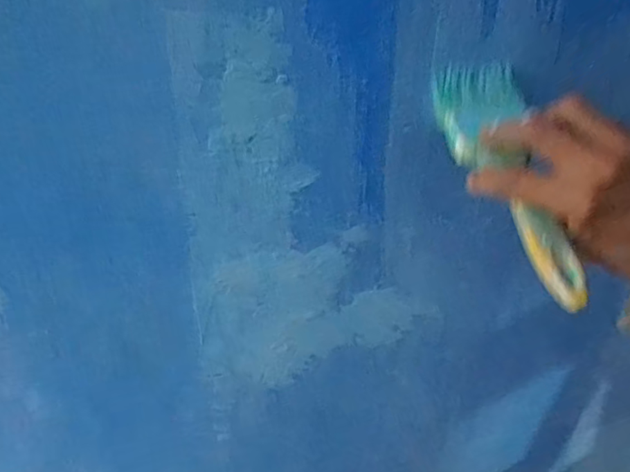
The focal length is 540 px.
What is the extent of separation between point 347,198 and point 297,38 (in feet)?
0.446

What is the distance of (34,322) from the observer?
0.450 m

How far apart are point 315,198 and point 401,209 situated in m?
0.078

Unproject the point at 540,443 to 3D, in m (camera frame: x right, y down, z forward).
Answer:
(0.285, 0.263, 0.682)

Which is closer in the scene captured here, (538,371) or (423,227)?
(423,227)

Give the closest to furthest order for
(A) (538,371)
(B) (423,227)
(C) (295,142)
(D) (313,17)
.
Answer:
(D) (313,17) → (C) (295,142) → (B) (423,227) → (A) (538,371)

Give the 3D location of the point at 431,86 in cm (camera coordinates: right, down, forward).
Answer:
(8.9, -11.3, 41.0)

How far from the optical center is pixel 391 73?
0.403 meters

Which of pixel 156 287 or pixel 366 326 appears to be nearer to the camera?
pixel 156 287

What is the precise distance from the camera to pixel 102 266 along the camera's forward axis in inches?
17.32

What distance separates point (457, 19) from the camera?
15.40 inches

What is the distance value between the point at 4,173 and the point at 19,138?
0.029 m

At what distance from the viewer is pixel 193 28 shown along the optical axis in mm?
362

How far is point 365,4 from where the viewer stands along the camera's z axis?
37.6 centimetres

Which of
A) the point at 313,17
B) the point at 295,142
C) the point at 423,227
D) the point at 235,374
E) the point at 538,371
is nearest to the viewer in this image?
the point at 313,17

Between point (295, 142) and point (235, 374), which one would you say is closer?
point (295, 142)

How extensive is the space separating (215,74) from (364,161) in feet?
0.441

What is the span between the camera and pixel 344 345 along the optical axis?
53.1 cm

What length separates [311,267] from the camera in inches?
18.81

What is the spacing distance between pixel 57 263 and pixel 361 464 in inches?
16.64

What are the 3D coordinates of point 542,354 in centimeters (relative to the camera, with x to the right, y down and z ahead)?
(25.3, 13.2, 60.0)

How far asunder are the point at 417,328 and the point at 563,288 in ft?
0.798

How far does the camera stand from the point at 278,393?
1.802 ft
